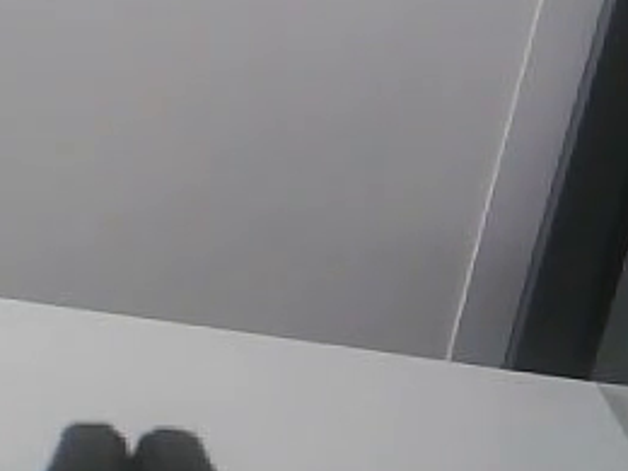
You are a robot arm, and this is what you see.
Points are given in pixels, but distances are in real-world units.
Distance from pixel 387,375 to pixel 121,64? 410 millimeters
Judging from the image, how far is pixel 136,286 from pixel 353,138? 237 millimeters
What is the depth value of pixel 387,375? 730 millimeters
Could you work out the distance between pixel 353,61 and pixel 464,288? 234 millimeters
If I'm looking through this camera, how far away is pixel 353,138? 1034 millimeters
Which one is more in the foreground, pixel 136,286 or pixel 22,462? Pixel 22,462
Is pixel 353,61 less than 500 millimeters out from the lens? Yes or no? No
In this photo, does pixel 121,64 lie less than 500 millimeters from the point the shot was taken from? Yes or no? No
